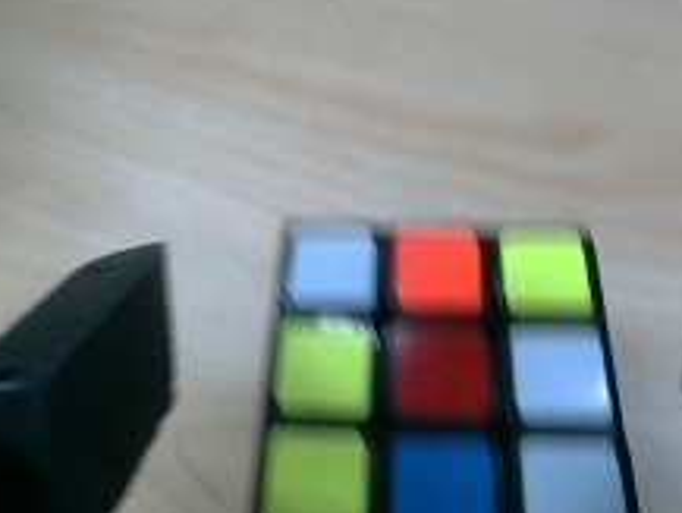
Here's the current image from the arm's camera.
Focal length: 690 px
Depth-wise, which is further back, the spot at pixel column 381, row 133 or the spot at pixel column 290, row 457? spot at pixel column 381, row 133
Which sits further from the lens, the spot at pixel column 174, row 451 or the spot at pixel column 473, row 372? spot at pixel column 174, row 451
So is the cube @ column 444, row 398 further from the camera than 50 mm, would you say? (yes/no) yes
